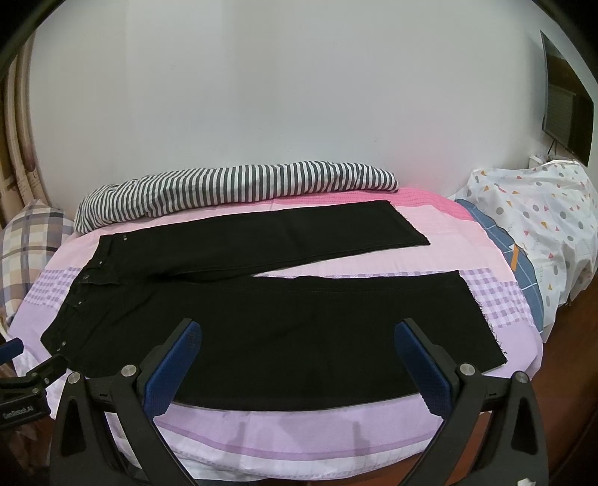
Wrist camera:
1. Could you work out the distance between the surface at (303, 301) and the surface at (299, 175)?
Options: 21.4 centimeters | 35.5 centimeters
35.5 centimeters
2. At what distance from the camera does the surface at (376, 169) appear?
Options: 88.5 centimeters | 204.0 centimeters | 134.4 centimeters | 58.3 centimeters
58.3 centimeters
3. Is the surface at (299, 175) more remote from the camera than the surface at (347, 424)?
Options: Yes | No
Yes
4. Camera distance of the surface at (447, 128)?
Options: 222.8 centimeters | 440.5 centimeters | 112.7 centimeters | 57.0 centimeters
57.0 centimeters
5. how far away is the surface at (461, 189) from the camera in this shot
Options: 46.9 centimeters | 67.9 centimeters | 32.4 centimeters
67.9 centimeters
